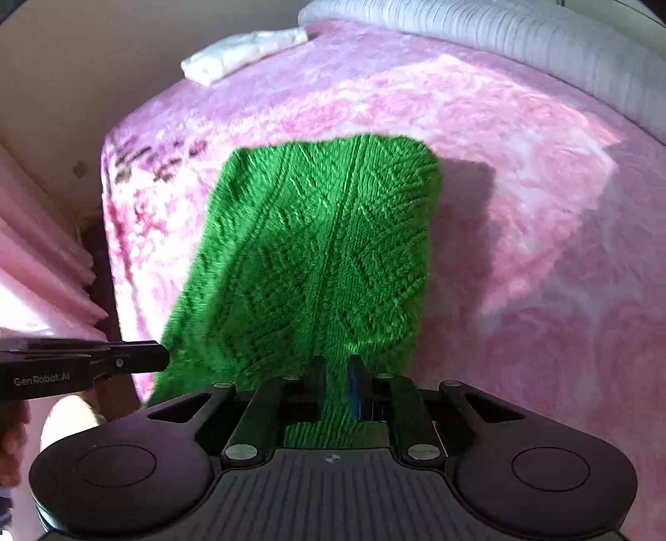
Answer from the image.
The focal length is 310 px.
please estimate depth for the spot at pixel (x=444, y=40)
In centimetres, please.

Roughly 51 cm from the viewpoint.

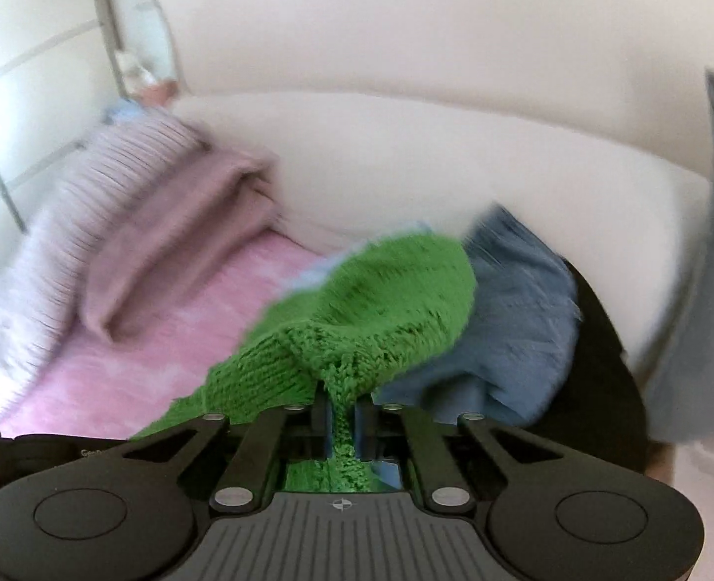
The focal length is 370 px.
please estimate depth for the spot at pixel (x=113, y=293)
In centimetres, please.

Roughly 54 cm from the viewpoint.

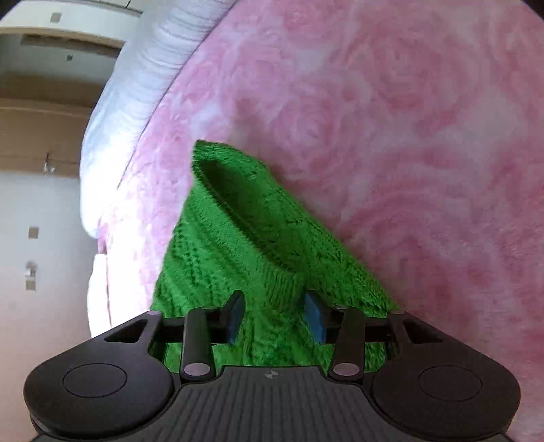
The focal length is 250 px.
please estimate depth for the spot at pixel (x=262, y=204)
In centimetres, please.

Roughly 17 cm from the viewpoint.

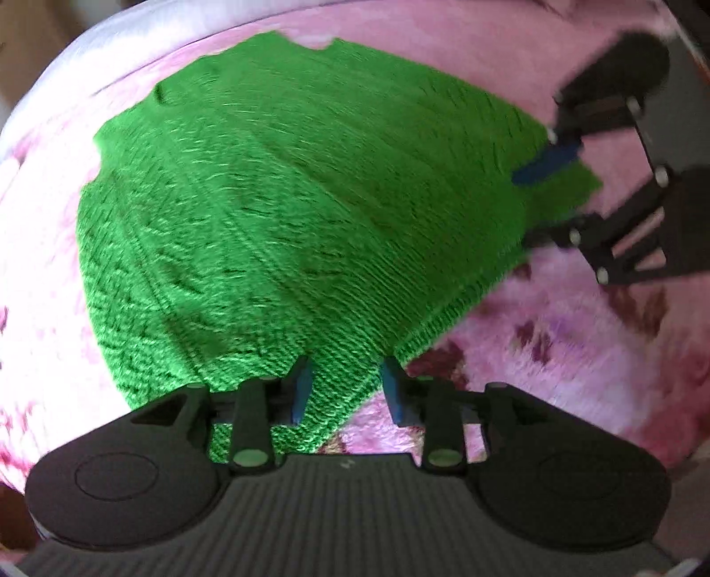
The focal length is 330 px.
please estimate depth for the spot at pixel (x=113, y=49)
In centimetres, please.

Roughly 45 cm from the viewpoint.

